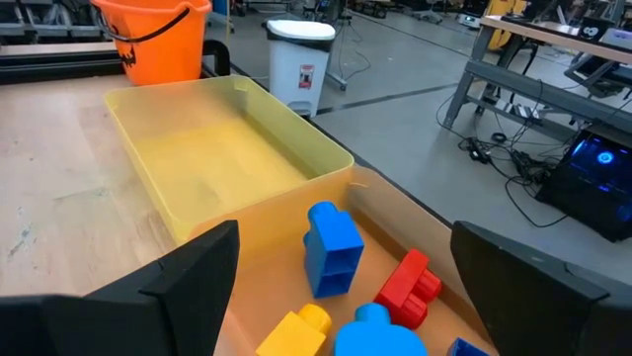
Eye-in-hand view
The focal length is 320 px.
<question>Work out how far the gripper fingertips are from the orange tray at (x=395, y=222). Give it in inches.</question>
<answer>8.4</answer>
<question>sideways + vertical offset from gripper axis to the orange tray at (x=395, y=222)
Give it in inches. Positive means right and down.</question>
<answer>[2.6, 3.7]</answer>
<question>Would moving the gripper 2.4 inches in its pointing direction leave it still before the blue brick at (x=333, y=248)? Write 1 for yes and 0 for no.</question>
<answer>1</answer>
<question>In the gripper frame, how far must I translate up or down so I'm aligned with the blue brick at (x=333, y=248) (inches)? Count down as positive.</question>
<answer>3.0</answer>
